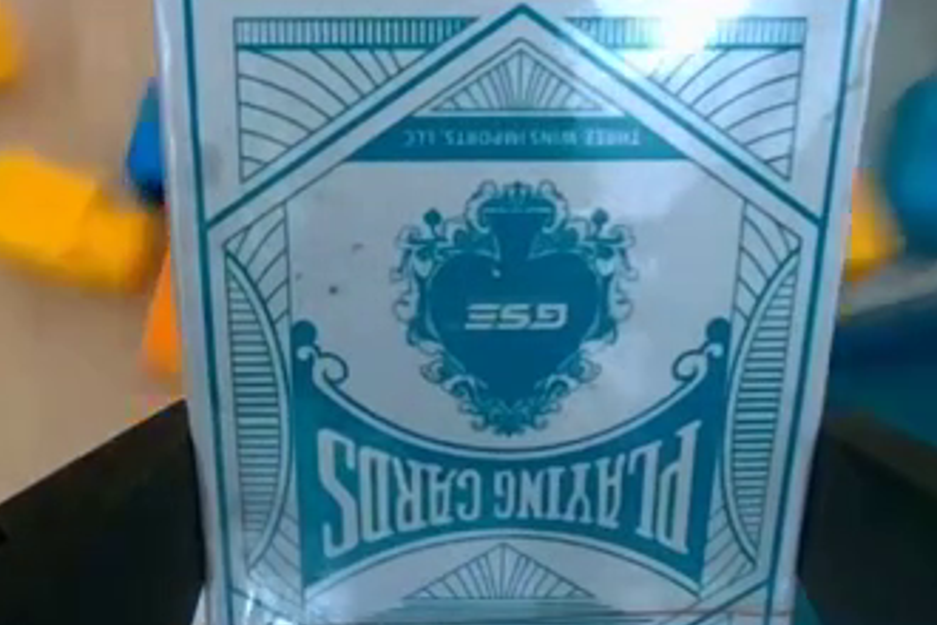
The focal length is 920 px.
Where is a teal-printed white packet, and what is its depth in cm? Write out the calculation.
Pixel: (515, 137)
Edges: (185, 356), (824, 356)
Apparent size = 824 − 185 = 639 px
Physical size ≈ 6.3 cm
Distance from the camera = focal length × physical size ÷ apparent size = 920 × 6.3 ÷ 639 = 9.1 cm
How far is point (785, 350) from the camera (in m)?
0.090
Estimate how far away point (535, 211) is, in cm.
8.6
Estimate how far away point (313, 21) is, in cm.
8.0
